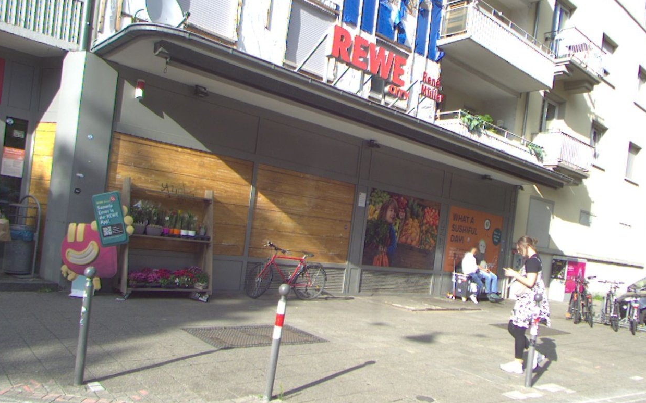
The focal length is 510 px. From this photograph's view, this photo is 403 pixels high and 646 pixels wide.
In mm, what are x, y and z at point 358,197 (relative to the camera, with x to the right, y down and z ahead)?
(803, -79, 11608)

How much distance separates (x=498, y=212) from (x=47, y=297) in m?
12.3

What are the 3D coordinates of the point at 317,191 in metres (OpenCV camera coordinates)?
(-0.12, -0.20, 10.90)

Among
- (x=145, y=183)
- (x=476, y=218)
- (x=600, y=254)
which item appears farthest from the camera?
(x=600, y=254)

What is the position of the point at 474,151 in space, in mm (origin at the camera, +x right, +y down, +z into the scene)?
(3391, -1077, 11493)

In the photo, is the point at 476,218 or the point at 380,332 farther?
the point at 476,218

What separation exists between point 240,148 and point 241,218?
4.12ft

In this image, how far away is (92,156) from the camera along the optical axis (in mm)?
7945

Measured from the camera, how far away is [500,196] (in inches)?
607

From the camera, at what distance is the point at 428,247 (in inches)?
524

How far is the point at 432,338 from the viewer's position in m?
7.93

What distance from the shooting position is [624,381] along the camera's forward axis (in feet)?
22.0

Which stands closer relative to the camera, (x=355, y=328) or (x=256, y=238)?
(x=355, y=328)

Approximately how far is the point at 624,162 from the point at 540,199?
739cm

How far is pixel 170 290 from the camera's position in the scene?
821cm

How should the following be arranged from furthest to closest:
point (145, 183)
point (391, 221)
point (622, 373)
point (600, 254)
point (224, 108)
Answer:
point (600, 254) > point (391, 221) > point (224, 108) > point (145, 183) > point (622, 373)

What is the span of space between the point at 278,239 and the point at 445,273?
5.64 metres

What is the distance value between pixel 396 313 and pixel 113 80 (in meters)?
6.33

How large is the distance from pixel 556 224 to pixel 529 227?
1.90 metres

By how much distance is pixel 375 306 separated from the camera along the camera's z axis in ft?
34.6

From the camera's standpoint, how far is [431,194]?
43.7 ft

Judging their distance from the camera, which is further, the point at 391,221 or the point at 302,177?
the point at 391,221

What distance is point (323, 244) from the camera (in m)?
11.0
